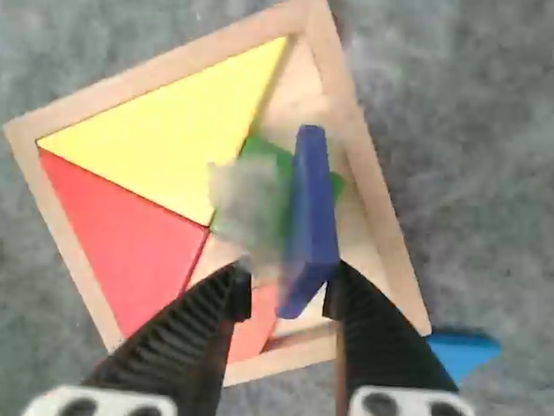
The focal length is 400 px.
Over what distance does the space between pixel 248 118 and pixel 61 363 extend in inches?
5.54

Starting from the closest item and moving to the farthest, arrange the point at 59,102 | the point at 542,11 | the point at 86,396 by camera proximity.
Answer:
1. the point at 86,396
2. the point at 542,11
3. the point at 59,102

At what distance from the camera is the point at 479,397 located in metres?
0.155

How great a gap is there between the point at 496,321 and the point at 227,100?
0.124 meters

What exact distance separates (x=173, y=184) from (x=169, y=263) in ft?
0.098

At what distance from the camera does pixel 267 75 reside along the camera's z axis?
0.131 m

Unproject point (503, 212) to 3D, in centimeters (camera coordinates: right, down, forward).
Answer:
(7.8, 0.2, 13.9)

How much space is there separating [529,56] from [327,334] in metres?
0.114

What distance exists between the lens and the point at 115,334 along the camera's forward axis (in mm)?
160

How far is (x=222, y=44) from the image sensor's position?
132mm

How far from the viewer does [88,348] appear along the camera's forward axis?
0.578ft

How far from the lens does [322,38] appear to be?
128 millimetres

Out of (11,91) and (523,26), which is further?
(11,91)

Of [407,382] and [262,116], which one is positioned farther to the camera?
[262,116]

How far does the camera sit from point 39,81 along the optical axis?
15.3 centimetres

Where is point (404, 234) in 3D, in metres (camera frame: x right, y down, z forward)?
(0.046, 0.009, 0.146)

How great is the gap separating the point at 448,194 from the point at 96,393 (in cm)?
12.1

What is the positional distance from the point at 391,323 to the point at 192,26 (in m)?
0.115

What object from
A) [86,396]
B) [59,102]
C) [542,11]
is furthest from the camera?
[59,102]

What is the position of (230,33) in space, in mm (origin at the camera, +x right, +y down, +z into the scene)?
(-15, -57, 132)

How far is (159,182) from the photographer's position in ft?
0.471

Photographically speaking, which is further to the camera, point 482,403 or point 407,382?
point 482,403

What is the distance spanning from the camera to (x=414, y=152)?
139 millimetres
